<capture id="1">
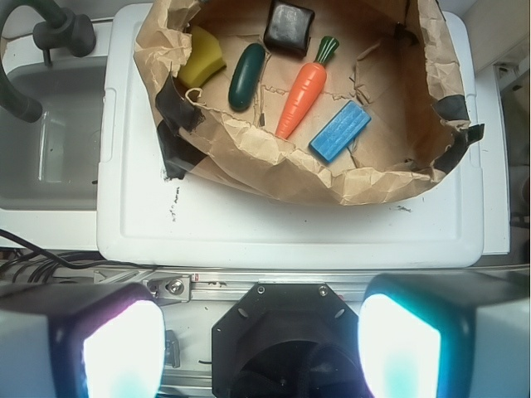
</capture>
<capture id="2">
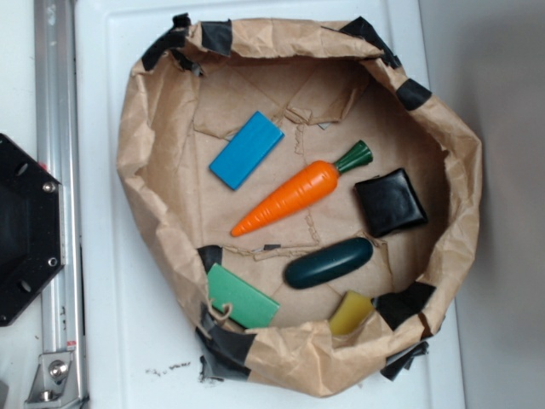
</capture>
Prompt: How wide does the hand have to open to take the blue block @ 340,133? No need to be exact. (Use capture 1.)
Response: roughly 3 cm

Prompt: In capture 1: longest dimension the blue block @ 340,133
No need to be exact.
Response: roughly 6 cm

